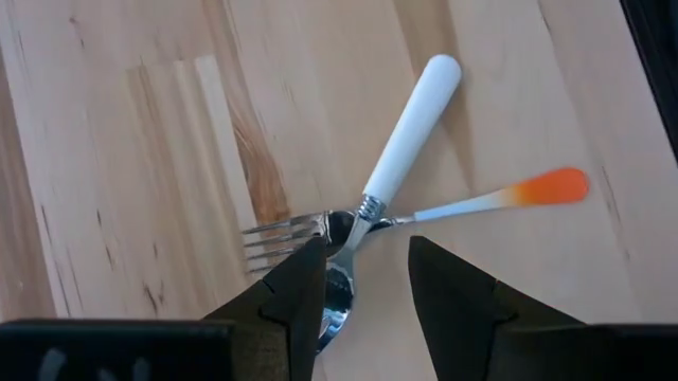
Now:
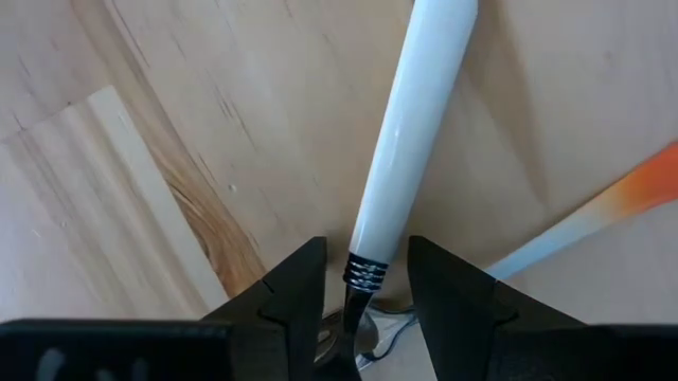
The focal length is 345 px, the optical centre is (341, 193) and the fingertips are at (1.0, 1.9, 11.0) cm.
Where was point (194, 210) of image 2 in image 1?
[245, 144]
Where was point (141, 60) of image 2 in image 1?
[237, 42]
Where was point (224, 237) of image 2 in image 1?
[260, 166]
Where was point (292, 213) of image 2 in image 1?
[313, 162]
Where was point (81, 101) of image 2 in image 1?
[189, 59]
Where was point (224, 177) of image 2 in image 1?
[272, 130]
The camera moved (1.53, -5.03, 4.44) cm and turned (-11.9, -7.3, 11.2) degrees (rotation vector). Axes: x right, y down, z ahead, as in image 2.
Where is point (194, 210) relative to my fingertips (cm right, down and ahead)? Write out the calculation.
Same point in image 1: (245, 144)
Lens distortion: small
Corrected for the turn = (245, 144) rotated by (11.9, 7.3, -11.2) degrees = (273, 87)
Shift in y = 87 − 210 = -123 px
Pixels from centre = 87 − 193 = -106 px
Depth = (focal length × move down − pixels from centre × move ahead) / shift = (345 × (-5.03) − (-106) × 4.44) / (-123) = (-1735.35 − (-470.64)) / (-123) = -1264.71 / (-123) = 10.3 cm
Right of the camera = (x − centre x) × depth / focal length = (194 − 341) × 10.3 / 345 = -4.4 cm
Down from the camera = (y − centre y) × depth / focal length = (210 − 193) × 10.3 / 345 = 0.5 cm
From the fingertips = (right, down, depth) − fingertips = (-4.4, 0.5, 10.3) − (1.0, 1.9, 11.0) = (-5.4, -1.4, -0.7) cm
If I closed now, would that point be between the fingertips? no
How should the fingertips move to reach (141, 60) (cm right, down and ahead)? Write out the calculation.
Same point in image 1: (237, 42)
Lens distortion: small
Corrected for the turn = (237, 42) rotated by (11.9, 7.3, -11.2) degrees = (238, -23)
Shift in x = 238 − 141 = 97 px
Pixels from centre = 238 − 341 = -103 px
Depth = (focal length × move right − pixels from centre × move ahead) / shift = (345 × 1.53 − (-103) × 4.44) / 97 = (527.85 − (-457.32)) / 97 = 985.17 / 97 = 10.2 cm
Right of the camera = (x − centre x) × depth / focal length = (141 − 341) × 10.2 / 345 = -5.9 cm
Down from the camera = (y − centre y) × depth / focal length = (60 − 193) × 10.2 / 345 = -3.9 cm
From the fingertips = (right, down, depth) − fingertips = (-5.9, -3.9, 10.2) − (1.0, 1.9, 11.0) = (-6.9, -5.8, -0.8) cm
If I closed now, would that point be between the fingertips? no
